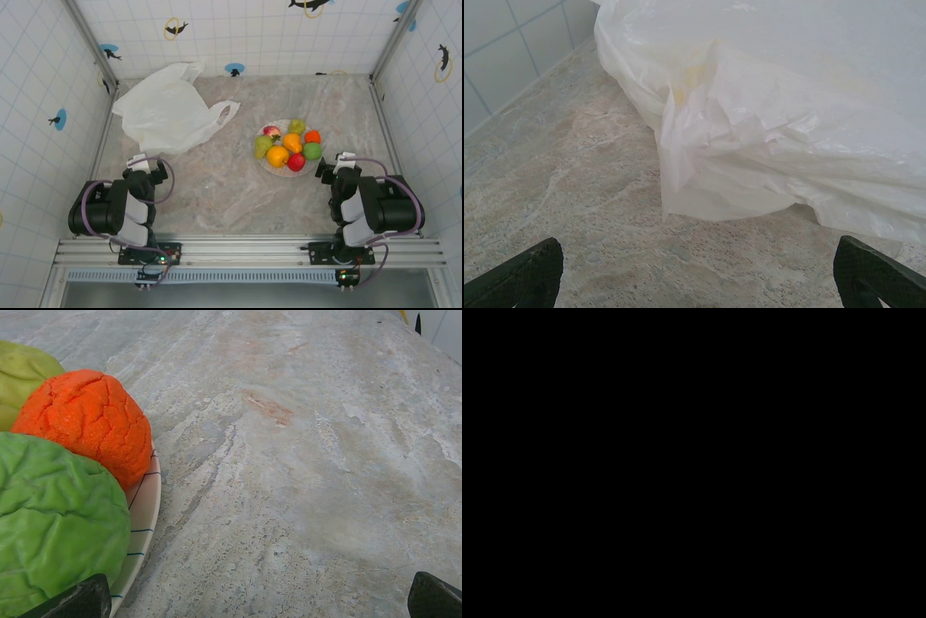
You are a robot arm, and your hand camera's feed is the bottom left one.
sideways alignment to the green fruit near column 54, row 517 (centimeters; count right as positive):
-6.0
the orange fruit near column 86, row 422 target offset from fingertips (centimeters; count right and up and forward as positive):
(-7.3, 3.8, 5.4)
